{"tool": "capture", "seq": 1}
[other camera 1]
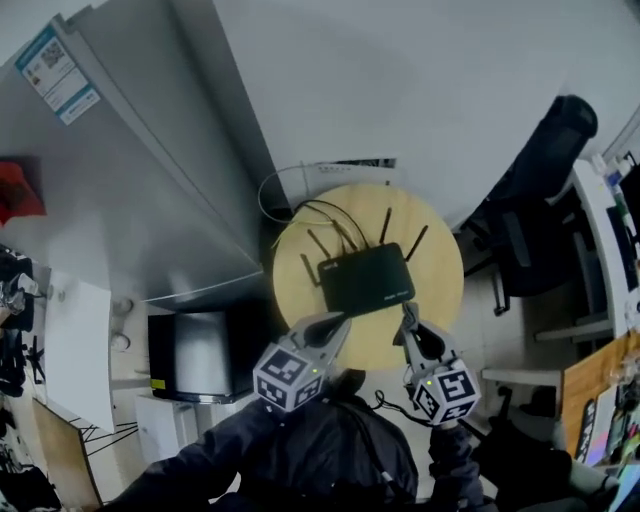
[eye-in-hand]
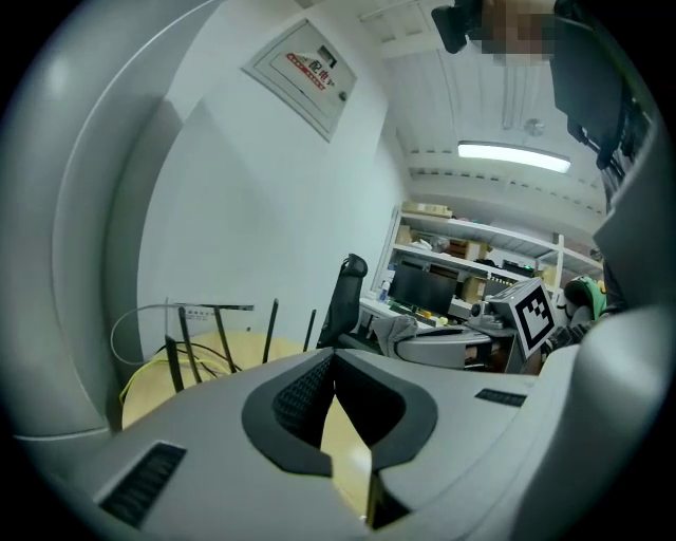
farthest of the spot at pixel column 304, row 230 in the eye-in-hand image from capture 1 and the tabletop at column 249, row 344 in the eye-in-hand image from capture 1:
The spot at pixel column 304, row 230 in the eye-in-hand image from capture 1
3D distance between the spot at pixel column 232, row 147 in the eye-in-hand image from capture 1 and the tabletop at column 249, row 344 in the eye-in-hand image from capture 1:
63.7 centimeters
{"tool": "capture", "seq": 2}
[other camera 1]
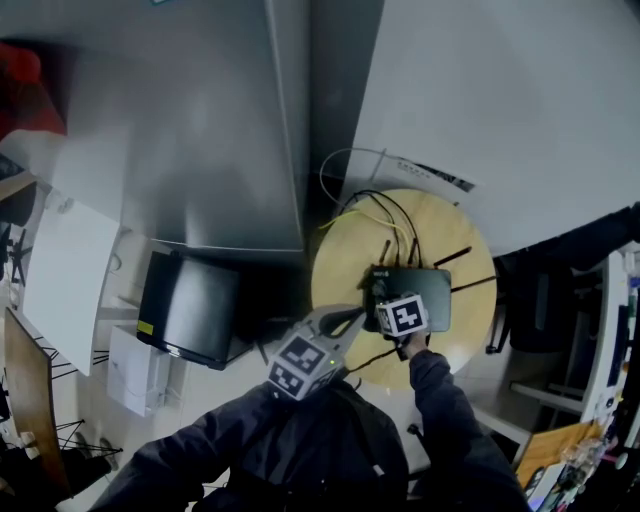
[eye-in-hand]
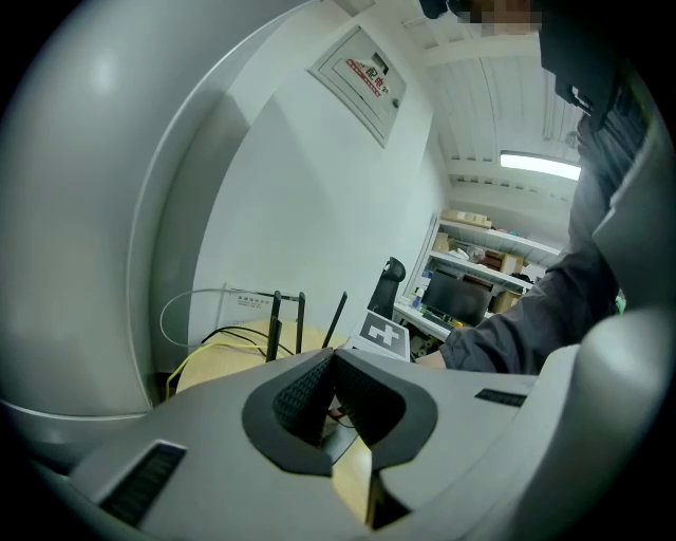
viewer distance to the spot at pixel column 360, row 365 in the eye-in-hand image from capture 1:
7.6 centimeters
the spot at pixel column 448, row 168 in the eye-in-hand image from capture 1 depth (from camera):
174.6 centimeters
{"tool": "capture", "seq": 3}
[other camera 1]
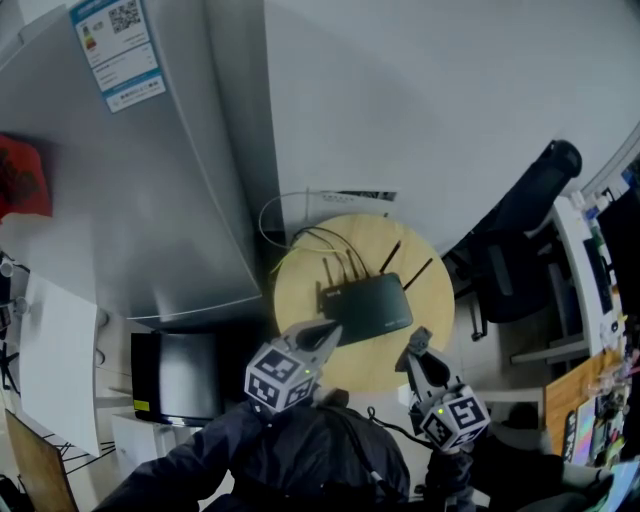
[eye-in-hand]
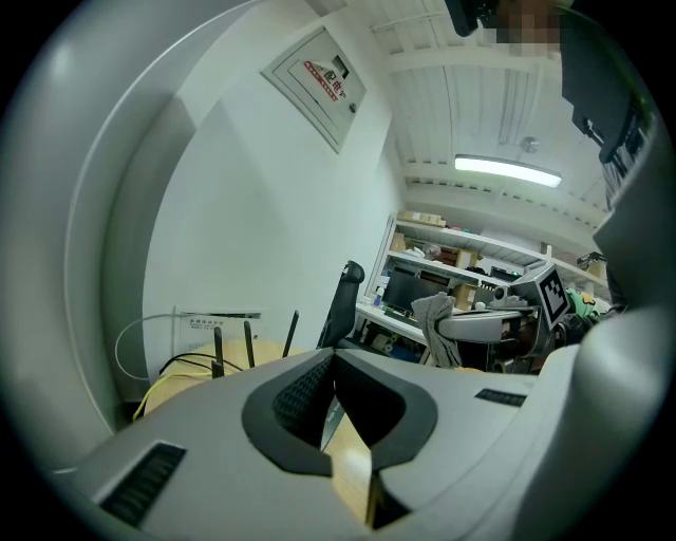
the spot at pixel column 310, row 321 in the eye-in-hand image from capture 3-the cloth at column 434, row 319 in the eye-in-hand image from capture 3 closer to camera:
The cloth at column 434, row 319 in the eye-in-hand image from capture 3
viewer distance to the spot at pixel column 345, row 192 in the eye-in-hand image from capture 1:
82.4 centimeters
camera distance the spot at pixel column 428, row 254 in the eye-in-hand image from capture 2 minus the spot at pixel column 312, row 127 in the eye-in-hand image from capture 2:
140.0 centimeters
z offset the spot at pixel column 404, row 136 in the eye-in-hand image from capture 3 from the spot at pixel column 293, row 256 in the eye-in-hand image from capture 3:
97.0 centimeters
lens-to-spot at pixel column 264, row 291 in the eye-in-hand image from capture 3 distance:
58.5 centimeters
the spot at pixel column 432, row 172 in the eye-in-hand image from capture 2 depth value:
154.0 centimeters
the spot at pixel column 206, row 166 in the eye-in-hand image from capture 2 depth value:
30.3 centimeters
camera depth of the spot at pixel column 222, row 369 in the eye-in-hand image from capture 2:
26.3 centimeters
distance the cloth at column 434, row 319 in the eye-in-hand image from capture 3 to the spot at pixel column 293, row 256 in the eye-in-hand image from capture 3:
57.9 centimeters
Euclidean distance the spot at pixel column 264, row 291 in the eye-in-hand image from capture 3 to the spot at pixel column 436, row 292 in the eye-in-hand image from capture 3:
159.6 centimeters
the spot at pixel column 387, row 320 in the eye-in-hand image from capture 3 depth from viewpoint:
139.0 centimeters
